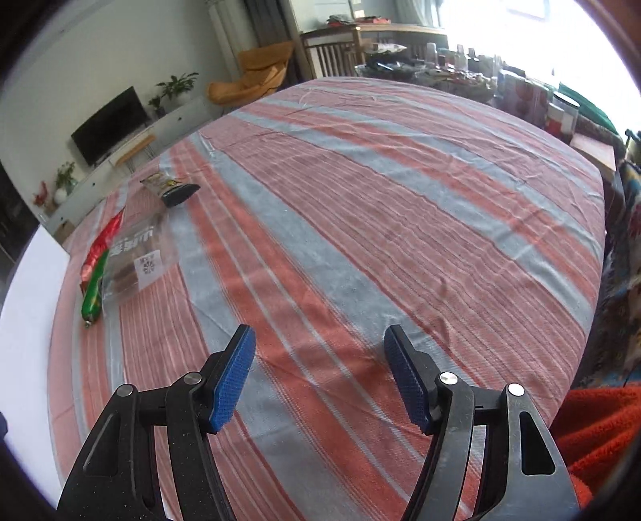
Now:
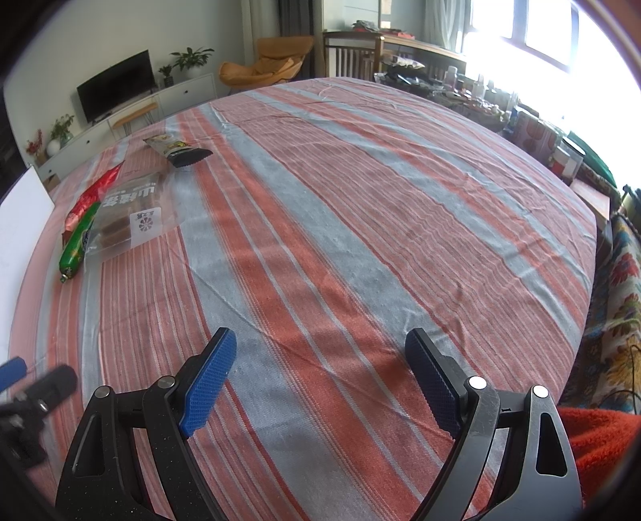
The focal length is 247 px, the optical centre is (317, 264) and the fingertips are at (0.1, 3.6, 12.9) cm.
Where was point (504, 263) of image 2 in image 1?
[495, 247]
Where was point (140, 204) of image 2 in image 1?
[142, 248]
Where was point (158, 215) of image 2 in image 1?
[158, 257]
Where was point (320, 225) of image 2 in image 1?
[300, 242]
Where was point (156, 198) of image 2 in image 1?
[155, 241]
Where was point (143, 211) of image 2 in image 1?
[144, 255]
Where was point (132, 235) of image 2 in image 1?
[139, 279]
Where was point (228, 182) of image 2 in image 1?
[217, 213]
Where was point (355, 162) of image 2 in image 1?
[334, 168]
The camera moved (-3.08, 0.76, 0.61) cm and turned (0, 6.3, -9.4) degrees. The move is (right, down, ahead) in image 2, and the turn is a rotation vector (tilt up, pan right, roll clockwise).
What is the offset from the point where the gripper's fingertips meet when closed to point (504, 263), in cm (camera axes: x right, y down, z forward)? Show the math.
In image 1: (495, 247)
Lens distortion: too large to triangulate
Estimated depth ≈ 14.4 cm
Right of the camera ≈ 13.8 cm
Down from the camera ≈ -0.1 cm
From the fingertips = (right, down, depth) − fingertips = (13.8, -0.1, 14.4) − (0.1, 3.6, 12.9) = (13.7, -3.7, 1.5) cm
Between the fingers? no
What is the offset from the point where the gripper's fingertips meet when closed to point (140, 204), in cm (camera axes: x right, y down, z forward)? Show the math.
In image 1: (142, 248)
Lens distortion: noticeable, but triangulation still works here
Corrected for the turn = (142, 248) rotated by (0, -6.3, 9.4) degrees = (103, 213)
Parallax in x = 103 − 140 = -37 px
Pixels from centre = 103 − 317 = -214 px
Depth = (focal length × move right − pixels from centre × move ahead) / parallax = (247 × (-3.08) − (-214) × 0.61) / (-37) = (-760.76 − (-130.54)) / (-37) = -630.22 / (-37) = 17.0 cm
Right of the camera ≈ -15.4 cm
Down from the camera ≈ -5.2 cm
From the fingertips = (right, down, depth) − fingertips = (-15.4, -5.2, 17.0) − (0.1, 3.6, 12.9) = (-15.5, -8.8, 4.1) cm
Between the fingers? no
